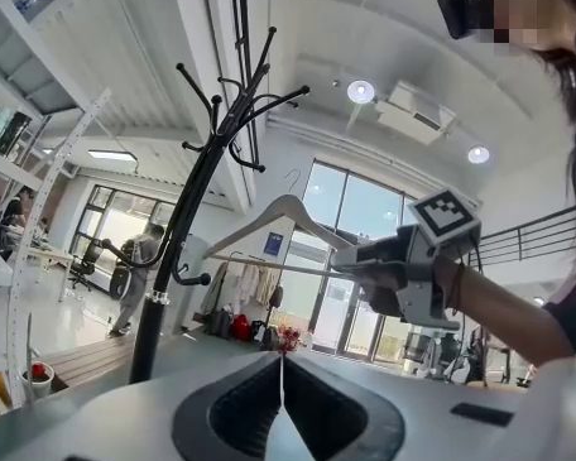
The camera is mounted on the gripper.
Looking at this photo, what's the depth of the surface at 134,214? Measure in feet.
12.9 ft.

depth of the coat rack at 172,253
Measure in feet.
1.1 ft.

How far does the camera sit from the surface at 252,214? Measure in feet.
12.8 ft.

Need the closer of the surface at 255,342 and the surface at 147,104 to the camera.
The surface at 147,104.

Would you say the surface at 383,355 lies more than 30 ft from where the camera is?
No.

